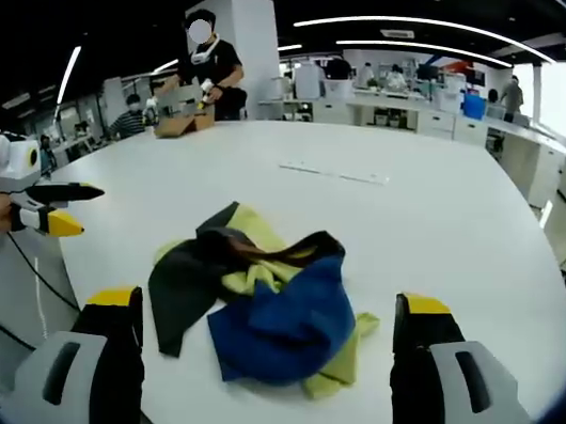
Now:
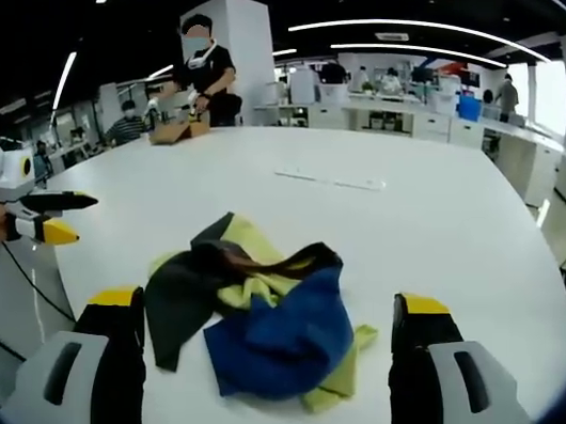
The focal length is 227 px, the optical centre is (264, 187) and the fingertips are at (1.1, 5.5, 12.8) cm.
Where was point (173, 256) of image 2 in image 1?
[178, 244]
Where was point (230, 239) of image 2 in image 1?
[235, 227]
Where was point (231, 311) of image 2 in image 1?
[234, 297]
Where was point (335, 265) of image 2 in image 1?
[337, 253]
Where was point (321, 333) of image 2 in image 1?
[324, 319]
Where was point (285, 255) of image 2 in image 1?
[289, 243]
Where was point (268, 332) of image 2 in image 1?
[271, 318]
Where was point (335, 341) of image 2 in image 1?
[337, 327]
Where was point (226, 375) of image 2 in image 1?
[230, 360]
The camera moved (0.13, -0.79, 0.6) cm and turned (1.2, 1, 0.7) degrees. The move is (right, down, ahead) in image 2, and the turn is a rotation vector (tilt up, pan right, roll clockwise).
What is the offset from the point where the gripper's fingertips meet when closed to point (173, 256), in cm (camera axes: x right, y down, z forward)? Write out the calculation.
Same point in image 1: (178, 244)
Lens distortion: small
Corrected for the turn = (178, 244) rotated by (-1.2, -1, -0.7) degrees = (174, 251)
Parallax in y = 251 - 256 = -5 px, too small to triangulate
Depth ≈ 30.9 cm
Right of the camera ≈ -13.5 cm
Down from the camera ≈ 10.4 cm
Offset = (right, down, depth) - fingertips = (-13.5, 10.4, 30.9) - (1.1, 5.5, 12.8) = (-14.6, 4.9, 18.1) cm
Would the fingertips close on that exact spot? no
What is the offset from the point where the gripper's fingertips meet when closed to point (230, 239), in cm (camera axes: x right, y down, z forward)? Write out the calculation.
Same point in image 1: (235, 227)
Lens distortion: small
Corrected for the turn = (235, 227) rotated by (-1.2, -1, -0.7) degrees = (231, 232)
Parallax in y = 232 - 239 = -7 px, too small to triangulate
Depth ≈ 31.8 cm
Right of the camera ≈ -4.9 cm
Down from the camera ≈ 7.5 cm
Offset = (right, down, depth) - fingertips = (-4.9, 7.5, 31.8) - (1.1, 5.5, 12.8) = (-6.0, 2.0, 19.0) cm
Would the fingertips close on that exact spot? no
